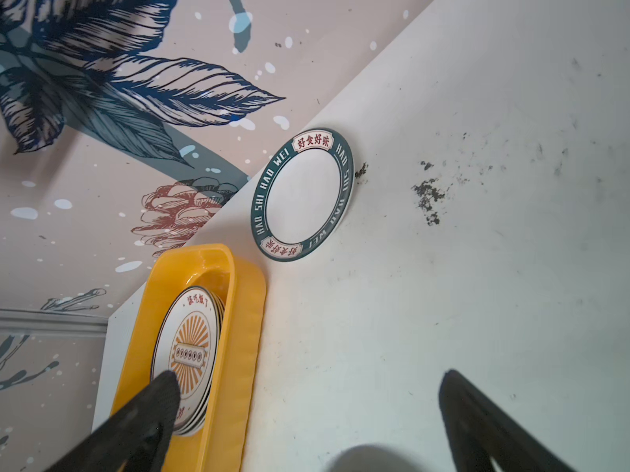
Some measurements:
which of pixel <217, 402> and pixel <103, 126> does the camera see from farther away

Pixel <103, 126>.

From the camera, how far is pixel <65, 39>?

~28.6 cm.

How far are pixel <217, 402> and pixel <480, 28> from each other?

~45.2 cm.

Depth estimate for pixel <623, 457>, please.

~15.4 cm.

